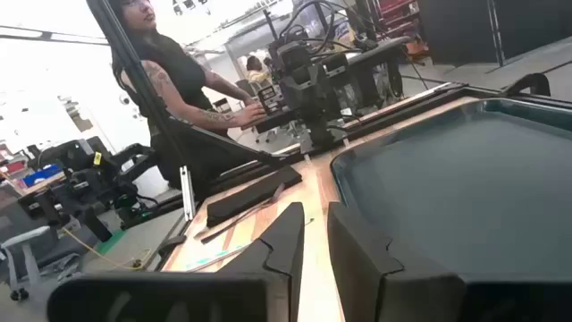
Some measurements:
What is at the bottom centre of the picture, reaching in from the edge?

Black gripper fingers

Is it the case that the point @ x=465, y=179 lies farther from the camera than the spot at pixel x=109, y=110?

no

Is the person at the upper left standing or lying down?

The person is standing.

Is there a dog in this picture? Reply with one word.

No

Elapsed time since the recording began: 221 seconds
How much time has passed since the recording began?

221 seconds

